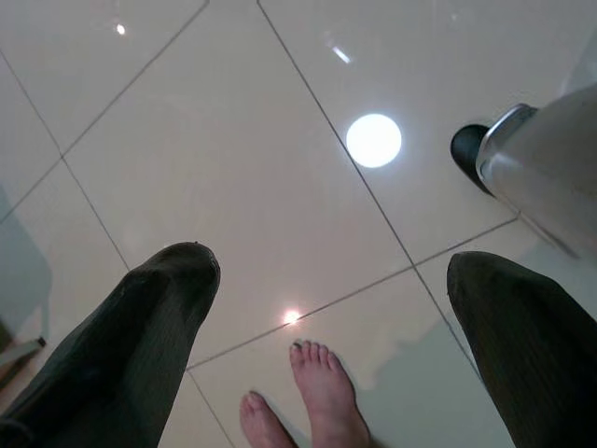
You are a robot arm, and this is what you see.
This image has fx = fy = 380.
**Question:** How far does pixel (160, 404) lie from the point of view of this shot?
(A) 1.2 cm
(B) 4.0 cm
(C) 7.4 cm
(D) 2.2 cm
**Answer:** C

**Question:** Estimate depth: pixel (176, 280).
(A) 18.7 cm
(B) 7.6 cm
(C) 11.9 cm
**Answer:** B

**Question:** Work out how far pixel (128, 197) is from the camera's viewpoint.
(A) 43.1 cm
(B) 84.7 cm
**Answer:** B

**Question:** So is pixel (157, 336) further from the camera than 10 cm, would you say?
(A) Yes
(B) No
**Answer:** B

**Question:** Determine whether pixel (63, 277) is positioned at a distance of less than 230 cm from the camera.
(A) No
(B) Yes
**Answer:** B

